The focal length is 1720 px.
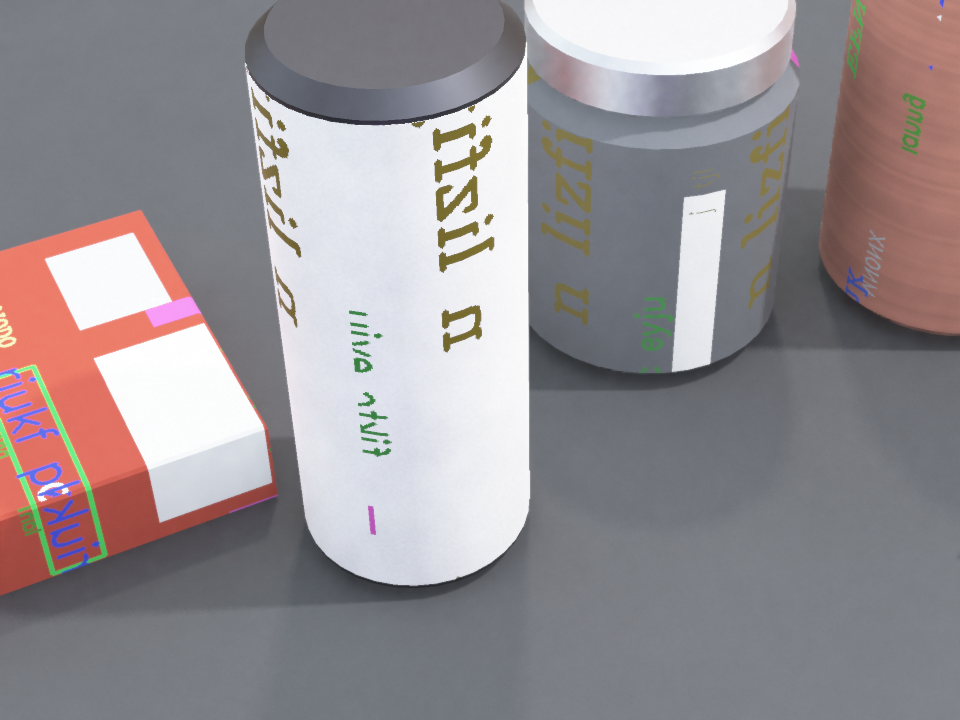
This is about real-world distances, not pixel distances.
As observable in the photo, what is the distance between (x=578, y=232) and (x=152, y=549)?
0.126m

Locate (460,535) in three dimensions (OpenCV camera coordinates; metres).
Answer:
(-0.004, 0.039, 0.381)

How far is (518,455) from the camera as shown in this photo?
0.383 metres

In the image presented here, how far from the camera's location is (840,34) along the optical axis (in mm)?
568

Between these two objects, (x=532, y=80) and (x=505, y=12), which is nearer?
(x=505, y=12)

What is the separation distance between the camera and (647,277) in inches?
16.42

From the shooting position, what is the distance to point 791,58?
1.363ft

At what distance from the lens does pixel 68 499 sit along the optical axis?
38.6 centimetres

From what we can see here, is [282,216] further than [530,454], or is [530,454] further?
[530,454]

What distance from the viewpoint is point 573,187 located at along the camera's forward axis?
16.05 inches

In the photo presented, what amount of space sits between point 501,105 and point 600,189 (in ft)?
0.298

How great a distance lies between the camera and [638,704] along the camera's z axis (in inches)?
14.52

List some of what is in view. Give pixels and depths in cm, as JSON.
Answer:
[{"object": "can", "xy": [400, 274], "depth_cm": 32.8}]

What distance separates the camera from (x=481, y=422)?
0.362 metres

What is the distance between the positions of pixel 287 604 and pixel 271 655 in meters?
0.015

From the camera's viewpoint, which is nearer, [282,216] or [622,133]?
[282,216]

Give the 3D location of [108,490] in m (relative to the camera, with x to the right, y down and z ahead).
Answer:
(-0.084, 0.030, 0.390)
